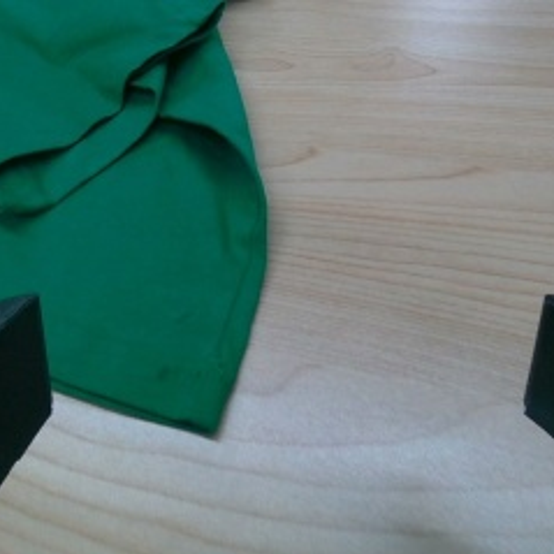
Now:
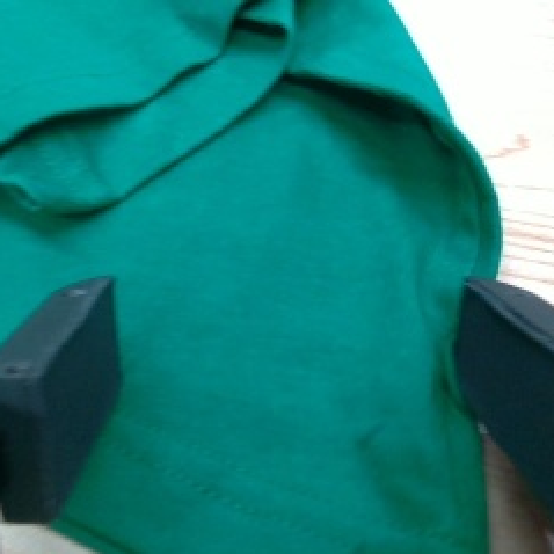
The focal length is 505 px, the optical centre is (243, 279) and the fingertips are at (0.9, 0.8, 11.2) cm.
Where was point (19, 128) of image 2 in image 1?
out of view
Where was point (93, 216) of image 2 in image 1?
[39, 214]
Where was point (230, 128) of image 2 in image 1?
[125, 154]
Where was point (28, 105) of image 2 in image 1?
out of view
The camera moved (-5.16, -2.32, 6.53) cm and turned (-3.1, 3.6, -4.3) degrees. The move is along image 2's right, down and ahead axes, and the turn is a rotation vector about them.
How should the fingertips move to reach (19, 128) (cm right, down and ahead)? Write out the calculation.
Match in image 1: out of view, so can't triangulate
Depth ≈ 11.8 cm
Right of the camera = (x - centre x) × depth / focal length = (19 - 243) × 11.8 / 505 = -5.2 cm
Down from the camera = (y - centre y) × depth / focal length = (128 - 279) × 11.8 / 505 = -3.5 cm
Offset = (right, down, depth) - fingertips = (-5.2, -3.5, 11.8) - (0.9, 0.8, 11.2) = (-6.1, -4.3, 0.6) cm
Between the fingers? no
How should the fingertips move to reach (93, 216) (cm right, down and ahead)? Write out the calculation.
Match in image 1: (39, 214)
Lens distortion: small
Without the rotation = (39, 214) rotated by (3.1, -3.6, 4.3) degrees = (6, 167)
Shift in x = 6 - 93 = -87 px
Pixels from centre = 6 - 243 = -237 px
Depth = (focal length × move right - pixels from centre × move ahead) / shift = (505 × (-5.16) - (-237) × 6.53) / (-87) = (-2605.8 - (-1547.61)) / (-87) = -1058.19 / (-87) = 12.2 cm
Right of the camera = (x - centre x) × depth / focal length = (93 - 243) × 12.2 / 505 = -3.6 cm
Down from the camera = (y - centre y) × depth / focal length = (216 - 279) × 12.2 / 505 = -1.5 cm
Offset = (right, down, depth) - fingertips = (-3.6, -1.5, 12.2) - (0.9, 0.8, 11.2) = (-4.5, -2.3, 1.0) cm
Between the fingers? no
